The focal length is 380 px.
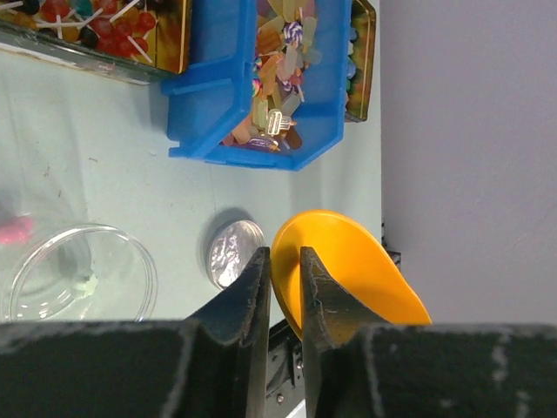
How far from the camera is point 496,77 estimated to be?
651 millimetres

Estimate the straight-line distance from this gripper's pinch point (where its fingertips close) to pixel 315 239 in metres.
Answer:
0.032

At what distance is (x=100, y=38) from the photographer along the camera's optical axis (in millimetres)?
294

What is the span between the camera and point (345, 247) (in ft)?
0.616

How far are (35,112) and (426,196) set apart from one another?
0.699 m

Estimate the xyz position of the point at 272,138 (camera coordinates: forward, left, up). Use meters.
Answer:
(0.407, 0.006, 0.077)

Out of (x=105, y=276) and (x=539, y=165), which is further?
(x=539, y=165)

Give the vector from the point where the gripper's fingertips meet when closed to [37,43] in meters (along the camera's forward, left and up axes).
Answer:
(0.095, 0.158, 0.124)

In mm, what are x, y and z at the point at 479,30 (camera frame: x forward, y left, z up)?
(654, -361, 320)

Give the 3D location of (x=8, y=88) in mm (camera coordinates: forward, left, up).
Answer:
(263, 187, 83)

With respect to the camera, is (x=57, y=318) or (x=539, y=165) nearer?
(x=57, y=318)

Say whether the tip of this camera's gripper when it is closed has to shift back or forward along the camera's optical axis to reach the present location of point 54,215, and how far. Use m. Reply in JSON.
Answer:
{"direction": "forward", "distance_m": 0.143}

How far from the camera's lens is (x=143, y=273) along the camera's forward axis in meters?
0.354

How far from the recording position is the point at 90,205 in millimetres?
313

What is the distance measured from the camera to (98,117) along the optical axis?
1.025 feet

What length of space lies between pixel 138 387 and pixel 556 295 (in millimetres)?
826

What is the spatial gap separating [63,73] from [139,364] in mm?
321

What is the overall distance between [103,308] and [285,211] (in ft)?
0.849

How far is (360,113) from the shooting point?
57.0 cm

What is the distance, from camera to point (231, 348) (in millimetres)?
44

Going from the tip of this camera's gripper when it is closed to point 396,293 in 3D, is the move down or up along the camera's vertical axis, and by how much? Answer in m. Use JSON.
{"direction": "down", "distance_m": 0.027}

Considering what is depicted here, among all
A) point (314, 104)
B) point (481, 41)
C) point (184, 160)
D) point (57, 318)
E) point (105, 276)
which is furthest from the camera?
point (481, 41)

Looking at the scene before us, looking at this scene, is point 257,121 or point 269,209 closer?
point 257,121

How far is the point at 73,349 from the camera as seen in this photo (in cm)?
3.3

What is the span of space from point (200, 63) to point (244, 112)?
7.0 centimetres

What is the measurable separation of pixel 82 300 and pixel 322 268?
0.271m

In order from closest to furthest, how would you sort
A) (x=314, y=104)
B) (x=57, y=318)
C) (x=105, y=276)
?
1. (x=57, y=318)
2. (x=105, y=276)
3. (x=314, y=104)
